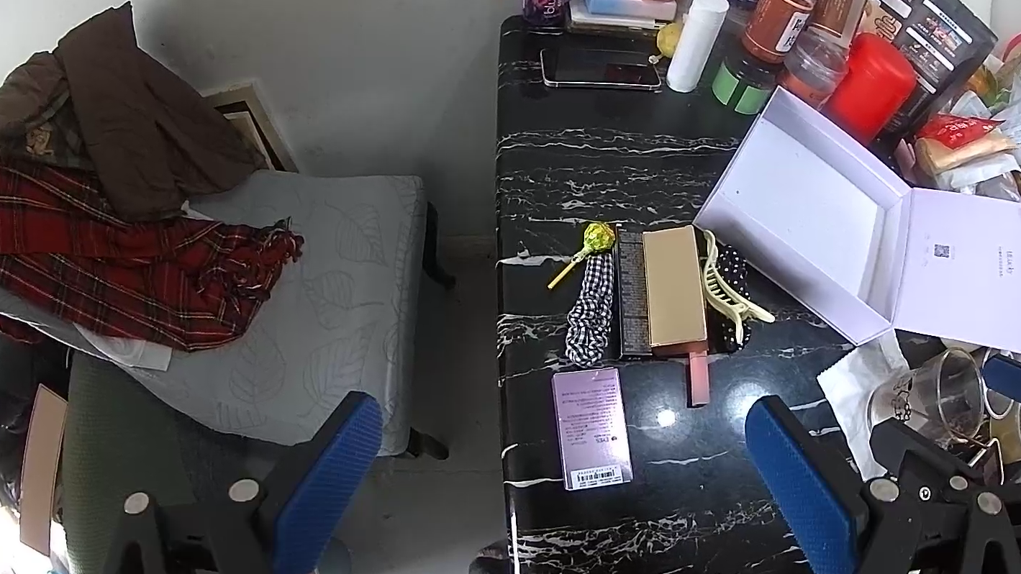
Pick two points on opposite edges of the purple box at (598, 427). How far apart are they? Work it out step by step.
True size ~ 5.0 cm
Opposite edges: (558, 432), (625, 424)
Size in pixels = sqrt((625 - 558)**2 + (432 - 424)**2) = 67 px
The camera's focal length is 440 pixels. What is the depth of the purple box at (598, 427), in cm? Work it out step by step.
Distance = focal length * true size / size in pixels = 440 * 5.0 / 67 = 32.8 cm
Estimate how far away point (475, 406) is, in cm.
102.4
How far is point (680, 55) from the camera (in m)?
0.46
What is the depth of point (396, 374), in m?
0.60
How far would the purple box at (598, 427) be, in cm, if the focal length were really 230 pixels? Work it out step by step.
Distance = focal length * true size / size in pixels = 230 * 5.0 / 67 = 17.2 cm
